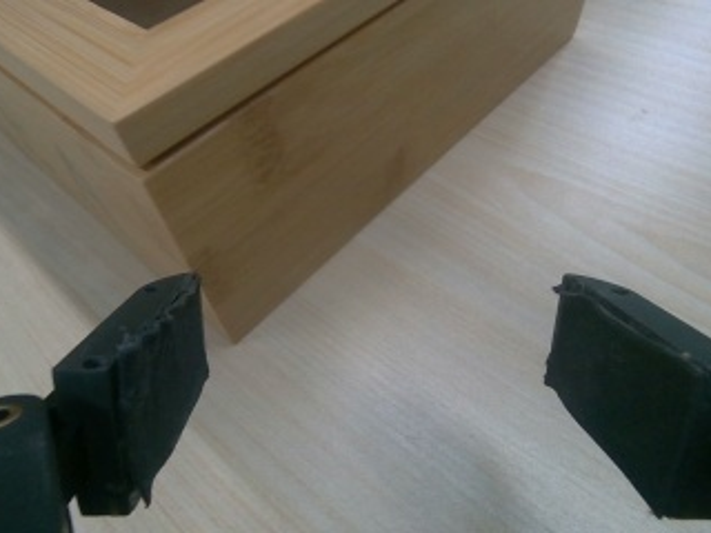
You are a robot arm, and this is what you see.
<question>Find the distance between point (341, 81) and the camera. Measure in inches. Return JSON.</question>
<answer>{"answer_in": 5.0}</answer>
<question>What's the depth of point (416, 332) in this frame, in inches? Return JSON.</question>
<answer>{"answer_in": 6.2}</answer>
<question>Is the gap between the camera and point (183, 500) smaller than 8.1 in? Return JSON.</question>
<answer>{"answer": true}</answer>
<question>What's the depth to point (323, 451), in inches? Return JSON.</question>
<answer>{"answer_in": 5.4}</answer>
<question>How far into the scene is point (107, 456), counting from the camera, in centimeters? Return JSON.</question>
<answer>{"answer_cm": 6.3}</answer>
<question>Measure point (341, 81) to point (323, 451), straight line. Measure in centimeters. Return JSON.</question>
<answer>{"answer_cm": 10.2}</answer>
